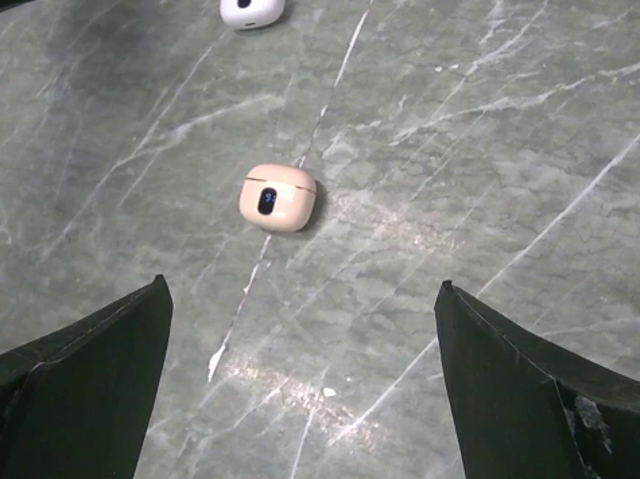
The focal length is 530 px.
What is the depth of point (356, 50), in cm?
38.5
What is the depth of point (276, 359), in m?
0.36
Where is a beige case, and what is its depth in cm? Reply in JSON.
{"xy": [293, 186], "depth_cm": 35.4}
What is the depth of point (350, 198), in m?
0.36
